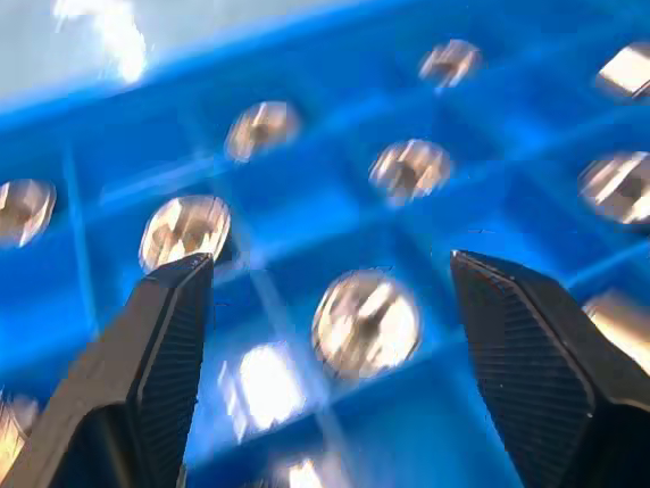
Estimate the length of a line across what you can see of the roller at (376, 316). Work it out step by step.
Physical size ≈ 3.9 cm
Opposite edges: (313, 345), (414, 300)
Apparent size = √((414 - 313)² + (345 - 300)²) = 111 px
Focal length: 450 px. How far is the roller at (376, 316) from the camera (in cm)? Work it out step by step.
Depth = focal length · physical size / apparent size = 450 · 3.9 / 111 = 15.8 cm
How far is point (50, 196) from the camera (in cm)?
19.7
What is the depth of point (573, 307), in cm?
7.3
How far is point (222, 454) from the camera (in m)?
0.123
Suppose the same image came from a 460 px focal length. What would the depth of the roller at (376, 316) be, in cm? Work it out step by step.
Depth = focal length · physical size / apparent size = 460 · 3.9 / 111 = 16.2 cm
